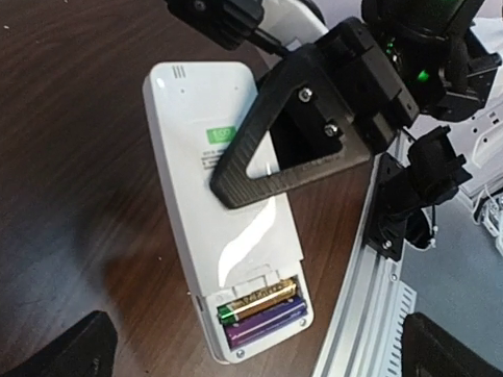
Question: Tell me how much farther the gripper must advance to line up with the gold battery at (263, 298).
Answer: 4.4 cm.

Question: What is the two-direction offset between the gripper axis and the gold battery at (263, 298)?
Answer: Right by 0.3 cm, down by 3.1 cm.

